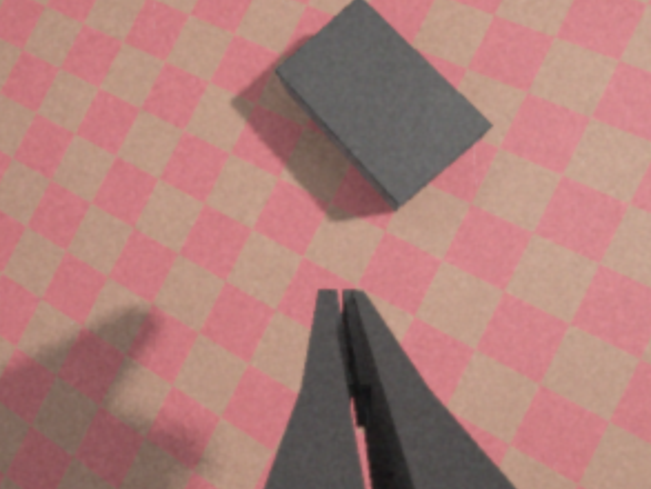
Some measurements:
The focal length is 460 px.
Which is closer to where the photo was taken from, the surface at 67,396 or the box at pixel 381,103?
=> the box at pixel 381,103
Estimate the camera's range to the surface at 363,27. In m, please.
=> approx. 0.157 m
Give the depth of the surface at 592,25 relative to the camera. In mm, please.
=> approx. 174 mm
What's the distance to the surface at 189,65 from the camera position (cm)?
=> approx. 19.0 cm
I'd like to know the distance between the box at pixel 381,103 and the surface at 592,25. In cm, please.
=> approx. 8.9 cm
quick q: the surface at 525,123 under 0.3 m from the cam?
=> yep
